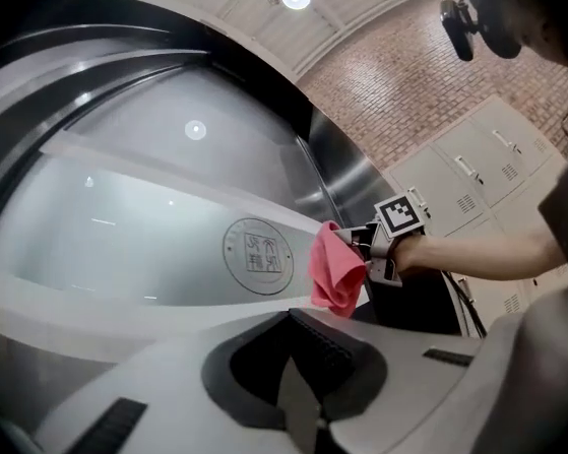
I'd like the distance from the camera to pixel (x=379, y=197). Report lengths in mm. Tell me briefly.
It's 522 millimetres away.
Which is further into the scene, pixel (x=397, y=181) or pixel (x=154, y=262)? Tell me briefly.
The farther one is pixel (x=397, y=181).
Which lies at the greater depth: pixel (x=172, y=214) or pixel (x=340, y=187)? Tell me briefly.
Pixel (x=340, y=187) is farther.
Give me the range from the camera to pixel (x=340, y=197). Report lengths in mm. Tell me briefly.
Estimated at 609 millimetres.
From the viewpoint of this shot, is pixel (x=392, y=227) under 500 millimetres away? (yes/no)
yes
